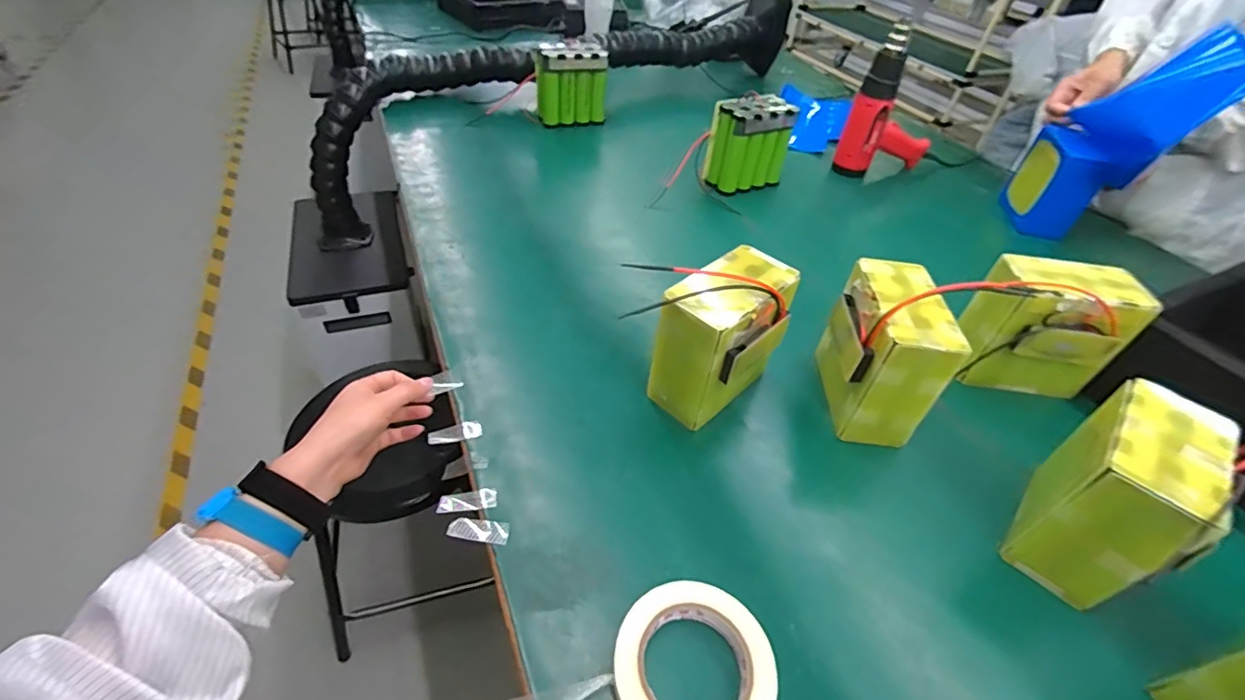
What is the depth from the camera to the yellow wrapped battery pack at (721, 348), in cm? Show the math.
Edges: (711, 261), (711, 420)
Actual size across the view ≈ 17.2 cm
Size in the image = 420 - 261 = 159 px
Focal length ≈ 530 px
Depth = focal length × actual size / size in the image = 530 × 17.2 / 159 = 57.3 cm
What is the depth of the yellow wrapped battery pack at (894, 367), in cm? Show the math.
Edges: (893, 261), (893, 447)
Actual size across the view ≈ 20.1 cm
Size in the image = 447 - 261 = 186 px
Depth = focal length × actual size / size in the image = 530 × 20.1 / 186 = 57.3 cm
